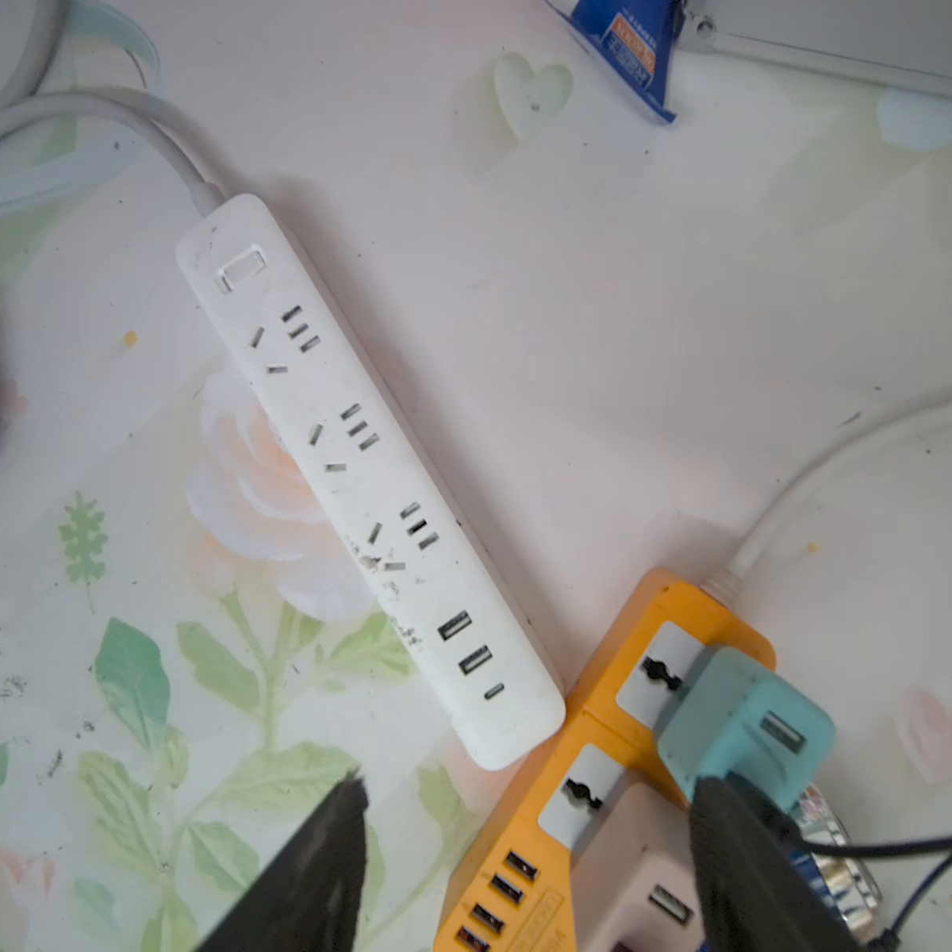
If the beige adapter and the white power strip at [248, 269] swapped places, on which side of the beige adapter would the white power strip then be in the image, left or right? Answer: right
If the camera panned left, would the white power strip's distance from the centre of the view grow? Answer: no
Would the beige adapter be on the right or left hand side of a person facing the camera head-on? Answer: left
